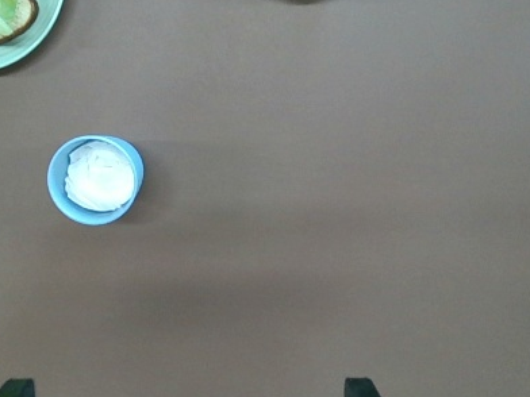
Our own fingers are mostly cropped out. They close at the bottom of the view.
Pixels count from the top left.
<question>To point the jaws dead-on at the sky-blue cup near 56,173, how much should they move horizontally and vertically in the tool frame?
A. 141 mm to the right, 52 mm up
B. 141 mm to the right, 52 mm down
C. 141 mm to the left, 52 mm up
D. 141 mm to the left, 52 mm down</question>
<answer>C</answer>
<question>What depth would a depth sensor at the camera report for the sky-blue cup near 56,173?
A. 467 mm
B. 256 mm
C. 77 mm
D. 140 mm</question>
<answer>A</answer>
